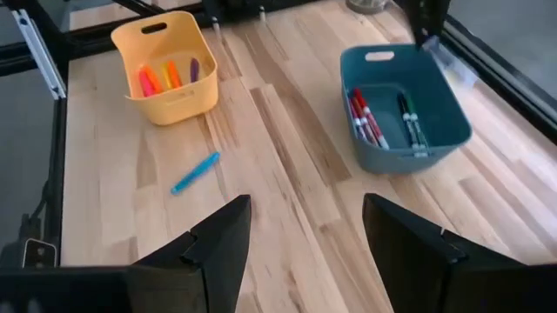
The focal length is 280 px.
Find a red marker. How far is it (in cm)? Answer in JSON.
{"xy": [360, 101], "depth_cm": 47.9}
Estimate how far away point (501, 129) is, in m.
0.455
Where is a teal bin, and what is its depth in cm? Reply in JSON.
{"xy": [406, 74], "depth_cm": 48.0}
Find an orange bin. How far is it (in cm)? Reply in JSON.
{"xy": [157, 39], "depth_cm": 53.6}
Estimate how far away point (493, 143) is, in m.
0.440
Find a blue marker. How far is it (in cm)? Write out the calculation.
Position in the image: (210, 161)
Edges: (171, 192), (219, 154)
Apparent size = √((219 - 171)² + (192 - 154)²) = 61 px
Real size ≈ 8.9 cm
Distance from the camera = focal length · real size / apparent size = 280 · 8.9 / 61 = 40.9 cm
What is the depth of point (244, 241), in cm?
9.3
